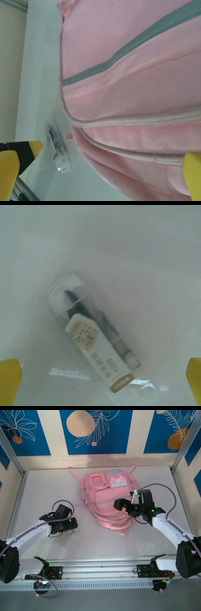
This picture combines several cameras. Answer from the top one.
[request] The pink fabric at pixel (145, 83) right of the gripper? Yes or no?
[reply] yes
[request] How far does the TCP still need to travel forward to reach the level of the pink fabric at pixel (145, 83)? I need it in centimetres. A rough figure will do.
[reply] 5 centimetres in the pointing direction.
